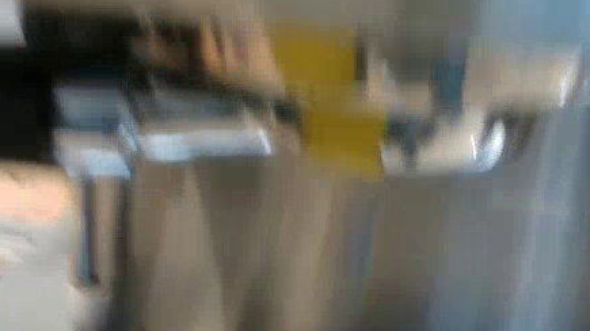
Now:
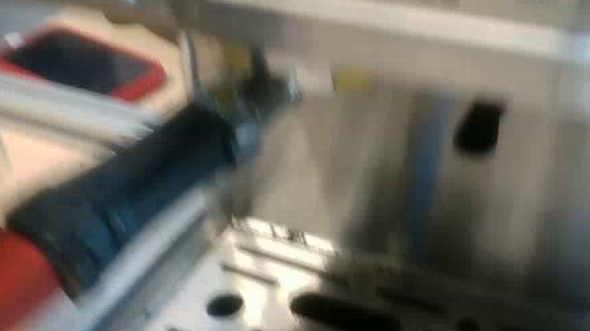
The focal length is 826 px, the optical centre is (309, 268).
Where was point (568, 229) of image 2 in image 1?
out of view
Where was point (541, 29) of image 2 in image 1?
out of view
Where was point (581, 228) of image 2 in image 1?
out of view
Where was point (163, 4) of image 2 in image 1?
out of view
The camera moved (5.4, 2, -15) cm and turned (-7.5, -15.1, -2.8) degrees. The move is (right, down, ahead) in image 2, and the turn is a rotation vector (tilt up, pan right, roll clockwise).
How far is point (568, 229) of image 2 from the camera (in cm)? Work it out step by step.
Same point in image 1: out of view, so can't triangulate
Depth ~ 36.1 cm
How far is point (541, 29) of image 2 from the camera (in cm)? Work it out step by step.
Same point in image 1: out of view, so can't triangulate
Depth ~ 18.9 cm
